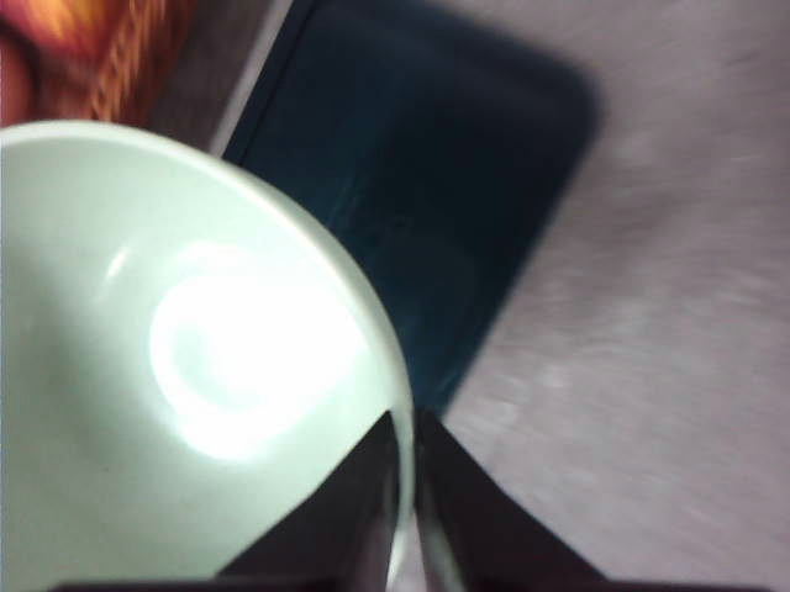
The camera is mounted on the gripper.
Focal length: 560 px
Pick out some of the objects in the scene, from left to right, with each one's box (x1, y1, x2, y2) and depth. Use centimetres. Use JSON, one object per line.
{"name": "orange woven basket", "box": [33, 0, 195, 126], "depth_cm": 25.8}
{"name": "dark blue tray", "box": [225, 0, 596, 413], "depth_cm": 26.8}

